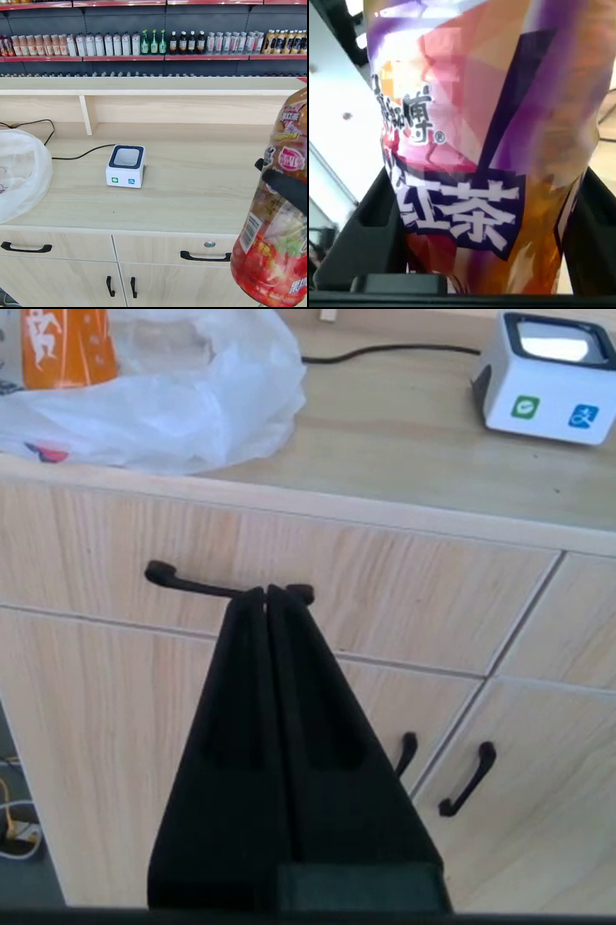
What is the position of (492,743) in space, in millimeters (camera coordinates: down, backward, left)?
(119, -570, -172)

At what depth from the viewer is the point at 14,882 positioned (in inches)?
41.15

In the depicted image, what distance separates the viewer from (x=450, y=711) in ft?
1.774

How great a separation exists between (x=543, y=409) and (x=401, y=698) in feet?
0.861

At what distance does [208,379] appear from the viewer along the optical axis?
0.324 m

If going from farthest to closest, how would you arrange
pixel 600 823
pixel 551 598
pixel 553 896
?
1. pixel 553 896
2. pixel 600 823
3. pixel 551 598

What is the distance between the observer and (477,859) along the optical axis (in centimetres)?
73.1

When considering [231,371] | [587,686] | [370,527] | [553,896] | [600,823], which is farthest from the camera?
[553,896]

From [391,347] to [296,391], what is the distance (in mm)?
283

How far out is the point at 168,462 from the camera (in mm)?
354

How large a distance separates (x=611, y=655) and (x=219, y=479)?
0.334 metres

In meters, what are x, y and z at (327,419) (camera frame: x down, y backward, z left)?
(-0.160, -0.479, -0.016)

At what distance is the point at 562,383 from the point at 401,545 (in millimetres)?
196

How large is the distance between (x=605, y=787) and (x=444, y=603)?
30.2cm

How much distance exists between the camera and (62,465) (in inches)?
14.60

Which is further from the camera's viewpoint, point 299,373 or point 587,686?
point 587,686

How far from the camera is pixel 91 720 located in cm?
57.6

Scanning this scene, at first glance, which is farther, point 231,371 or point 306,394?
point 306,394

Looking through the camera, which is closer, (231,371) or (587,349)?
(231,371)

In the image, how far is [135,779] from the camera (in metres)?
0.650

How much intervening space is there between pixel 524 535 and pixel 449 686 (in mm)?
158

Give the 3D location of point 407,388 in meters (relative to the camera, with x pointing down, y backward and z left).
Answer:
(-0.210, -0.554, -0.092)

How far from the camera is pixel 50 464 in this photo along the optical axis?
352mm
